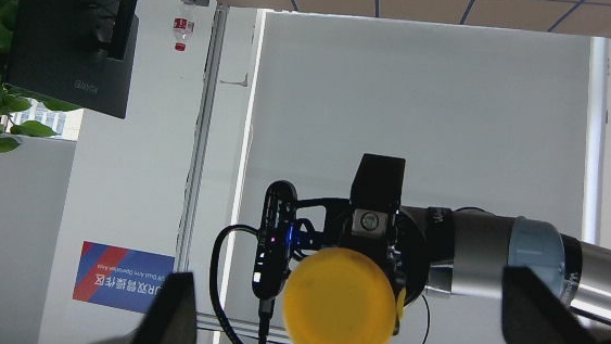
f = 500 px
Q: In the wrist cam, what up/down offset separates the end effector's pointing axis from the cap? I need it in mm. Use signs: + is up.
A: -60
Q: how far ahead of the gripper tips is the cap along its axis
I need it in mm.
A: 101
